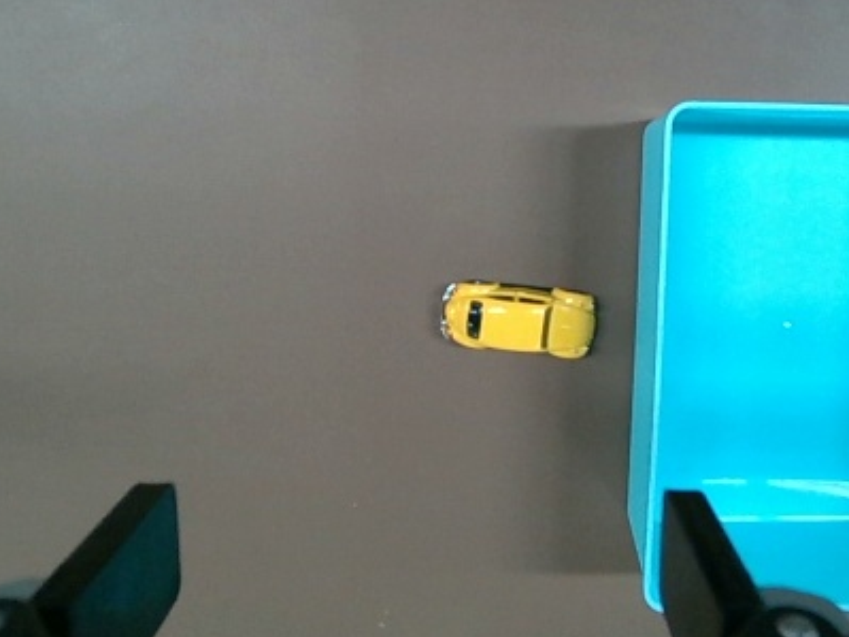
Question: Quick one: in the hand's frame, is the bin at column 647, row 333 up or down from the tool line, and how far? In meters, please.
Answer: 0.065 m down.

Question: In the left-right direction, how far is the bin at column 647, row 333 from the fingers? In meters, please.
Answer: 0.122 m to the right.

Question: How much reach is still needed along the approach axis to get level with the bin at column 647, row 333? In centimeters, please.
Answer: ~36.3 cm.

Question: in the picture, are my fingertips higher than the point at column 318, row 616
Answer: Yes.

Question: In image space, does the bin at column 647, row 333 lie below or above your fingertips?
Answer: Above.

